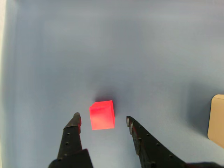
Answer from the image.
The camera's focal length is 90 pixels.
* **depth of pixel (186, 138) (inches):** 6.8
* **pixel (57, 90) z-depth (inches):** 6.5
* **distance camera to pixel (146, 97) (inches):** 6.6
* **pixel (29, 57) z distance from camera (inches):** 6.3
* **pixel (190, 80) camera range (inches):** 6.6
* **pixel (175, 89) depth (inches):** 6.6
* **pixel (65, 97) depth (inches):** 6.6
